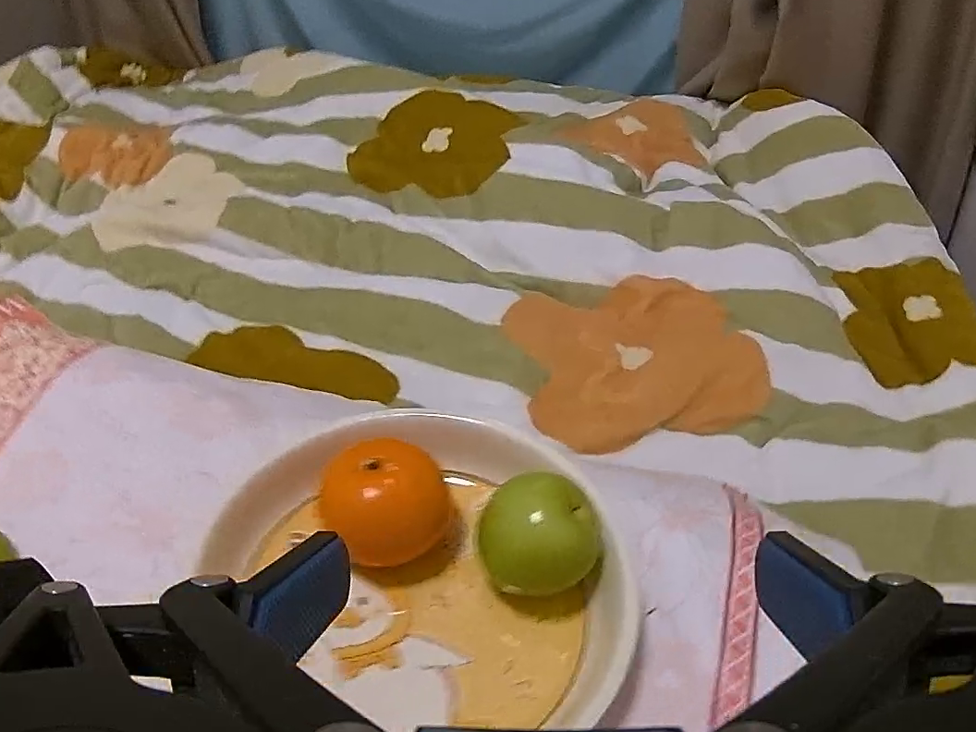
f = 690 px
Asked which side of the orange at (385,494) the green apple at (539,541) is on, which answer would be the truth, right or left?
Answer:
right
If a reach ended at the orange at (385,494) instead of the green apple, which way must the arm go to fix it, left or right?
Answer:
right
